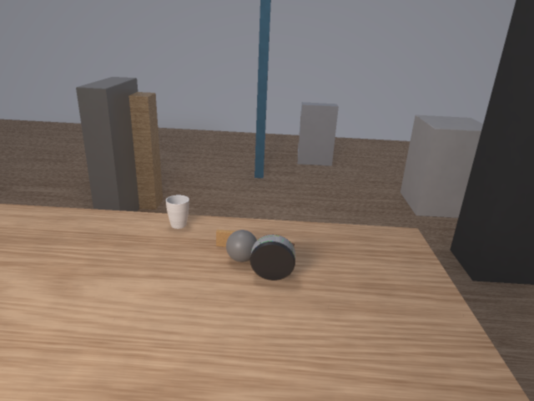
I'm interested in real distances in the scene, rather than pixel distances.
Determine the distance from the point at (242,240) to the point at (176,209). Approx. 21 centimeters.
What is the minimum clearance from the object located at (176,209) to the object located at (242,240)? Approx. 15 centimeters.
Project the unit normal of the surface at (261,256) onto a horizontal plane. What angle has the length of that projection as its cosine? Approx. 0°.
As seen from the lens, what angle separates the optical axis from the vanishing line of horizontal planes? Approx. 24°.
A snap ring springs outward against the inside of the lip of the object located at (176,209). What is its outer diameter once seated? Approx. 5 centimeters.
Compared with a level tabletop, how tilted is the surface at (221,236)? Approx. 89°.
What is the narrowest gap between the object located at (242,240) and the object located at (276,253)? Approx. 1 centimeter.
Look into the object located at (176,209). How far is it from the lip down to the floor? Approx. 6 centimeters.
